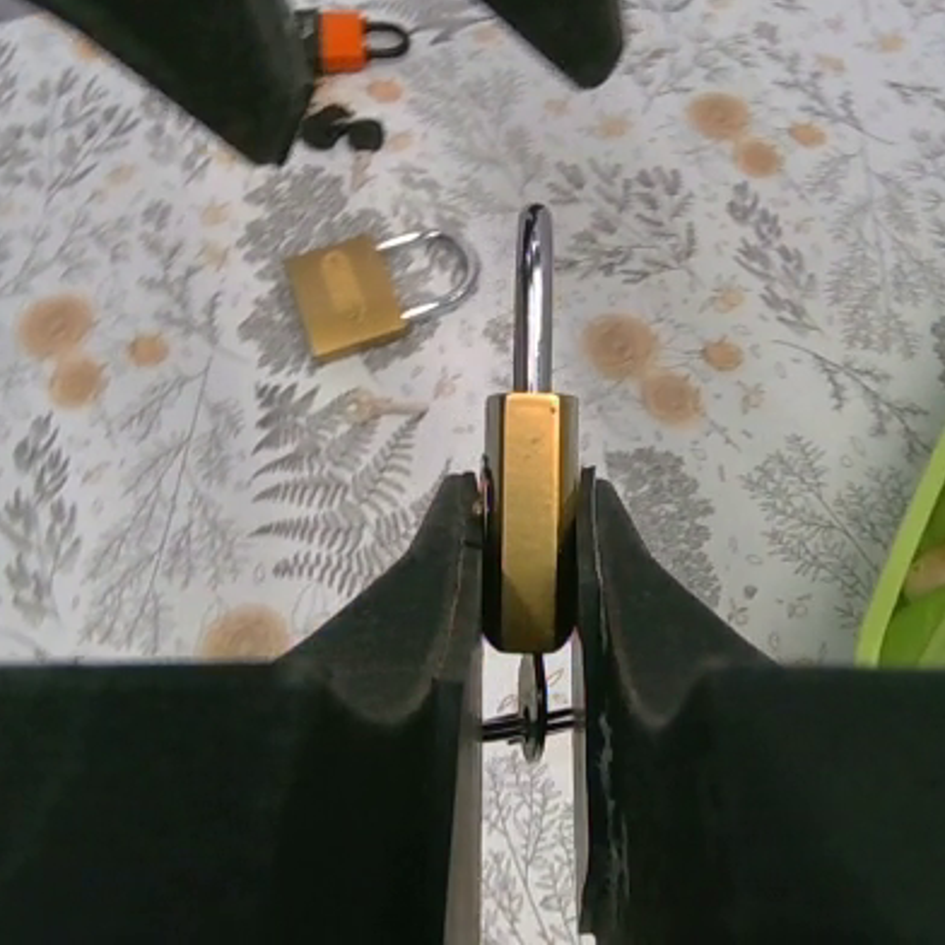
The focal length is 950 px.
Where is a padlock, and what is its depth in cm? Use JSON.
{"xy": [343, 283], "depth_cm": 50.4}
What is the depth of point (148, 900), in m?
0.030
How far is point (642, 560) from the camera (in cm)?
10.7
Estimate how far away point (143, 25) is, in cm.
11.2
